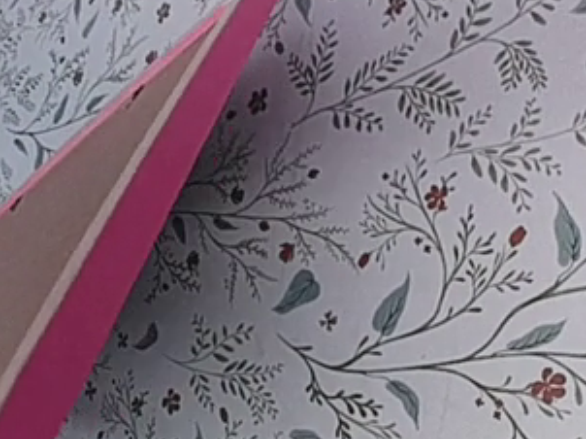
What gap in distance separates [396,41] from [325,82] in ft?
0.167

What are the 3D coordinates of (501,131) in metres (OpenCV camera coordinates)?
(0.101, -0.042, 0.308)

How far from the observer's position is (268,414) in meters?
0.364

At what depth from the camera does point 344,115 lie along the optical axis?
369 mm

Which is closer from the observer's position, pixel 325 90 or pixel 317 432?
pixel 317 432

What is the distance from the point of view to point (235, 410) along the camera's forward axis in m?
0.381

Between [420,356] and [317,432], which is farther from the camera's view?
[317,432]

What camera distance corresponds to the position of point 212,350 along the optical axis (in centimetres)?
40.0

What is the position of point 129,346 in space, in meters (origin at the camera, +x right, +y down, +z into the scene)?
(-0.115, 0.090, 0.451)

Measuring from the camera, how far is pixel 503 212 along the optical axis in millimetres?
300

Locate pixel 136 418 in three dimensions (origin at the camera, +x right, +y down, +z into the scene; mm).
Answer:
(-105, 137, 432)

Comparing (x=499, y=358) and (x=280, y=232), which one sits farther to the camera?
(x=280, y=232)

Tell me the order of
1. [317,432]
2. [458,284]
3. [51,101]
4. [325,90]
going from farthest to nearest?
[51,101]
[325,90]
[317,432]
[458,284]

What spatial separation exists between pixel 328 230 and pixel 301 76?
0.097 metres

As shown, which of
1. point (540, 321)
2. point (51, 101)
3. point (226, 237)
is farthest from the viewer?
point (51, 101)

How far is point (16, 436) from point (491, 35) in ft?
0.915

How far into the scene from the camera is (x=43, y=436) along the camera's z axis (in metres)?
0.167

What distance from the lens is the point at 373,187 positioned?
13.72 inches

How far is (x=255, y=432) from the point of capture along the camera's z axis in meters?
0.368

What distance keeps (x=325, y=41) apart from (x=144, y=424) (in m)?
0.276

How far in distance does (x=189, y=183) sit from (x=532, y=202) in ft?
0.763

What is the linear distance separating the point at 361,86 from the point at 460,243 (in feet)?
0.353

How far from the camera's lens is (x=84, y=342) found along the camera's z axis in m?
0.189
